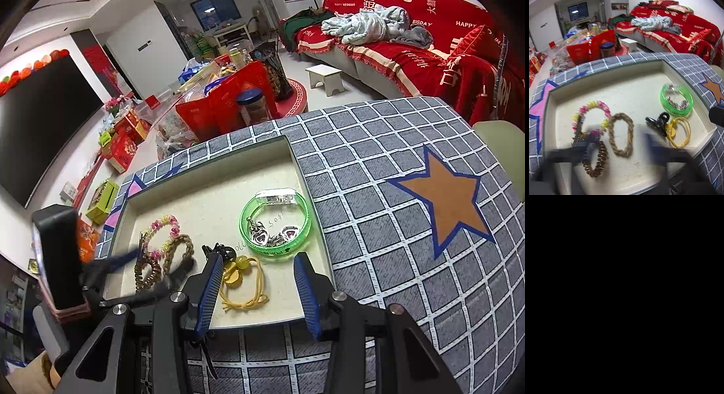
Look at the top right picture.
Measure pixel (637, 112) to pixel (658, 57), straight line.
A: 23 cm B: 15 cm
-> A: 23 cm
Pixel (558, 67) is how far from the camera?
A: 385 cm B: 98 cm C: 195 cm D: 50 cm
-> D: 50 cm
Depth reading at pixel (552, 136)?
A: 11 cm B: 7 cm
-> A: 11 cm
